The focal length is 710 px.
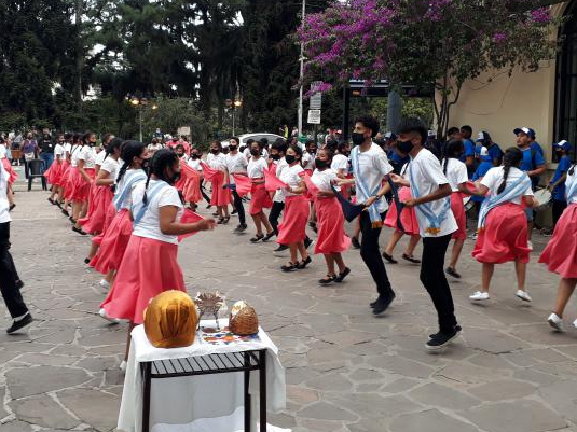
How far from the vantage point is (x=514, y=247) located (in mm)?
7601

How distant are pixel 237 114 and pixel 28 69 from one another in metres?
18.5

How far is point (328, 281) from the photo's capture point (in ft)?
28.1

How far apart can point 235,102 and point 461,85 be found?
1160 inches

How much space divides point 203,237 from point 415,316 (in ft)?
19.3

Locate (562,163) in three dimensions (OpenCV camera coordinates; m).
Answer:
(4.32, -0.84, 11.56)

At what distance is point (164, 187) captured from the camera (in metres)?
4.68

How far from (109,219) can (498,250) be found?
4372mm

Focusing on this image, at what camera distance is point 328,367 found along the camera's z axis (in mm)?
5528

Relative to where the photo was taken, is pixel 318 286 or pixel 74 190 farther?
pixel 74 190

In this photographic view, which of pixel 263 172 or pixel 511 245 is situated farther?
pixel 263 172

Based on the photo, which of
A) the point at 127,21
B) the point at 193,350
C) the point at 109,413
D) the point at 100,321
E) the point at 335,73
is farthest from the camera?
the point at 127,21

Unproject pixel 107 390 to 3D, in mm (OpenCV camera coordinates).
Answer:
(-1277, 1233, 4938)

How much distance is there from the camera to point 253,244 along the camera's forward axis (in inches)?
459

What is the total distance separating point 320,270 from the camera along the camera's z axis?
944 centimetres

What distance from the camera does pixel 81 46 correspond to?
139ft

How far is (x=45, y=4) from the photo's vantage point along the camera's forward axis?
3875 cm

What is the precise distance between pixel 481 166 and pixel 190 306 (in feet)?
34.6

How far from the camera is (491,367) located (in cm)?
562

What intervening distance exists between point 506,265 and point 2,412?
7.32 m

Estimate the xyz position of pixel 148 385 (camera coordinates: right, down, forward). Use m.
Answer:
(-0.69, 0.83, 3.46)

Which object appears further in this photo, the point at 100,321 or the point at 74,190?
the point at 74,190

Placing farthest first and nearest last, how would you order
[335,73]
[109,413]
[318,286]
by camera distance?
[335,73], [318,286], [109,413]
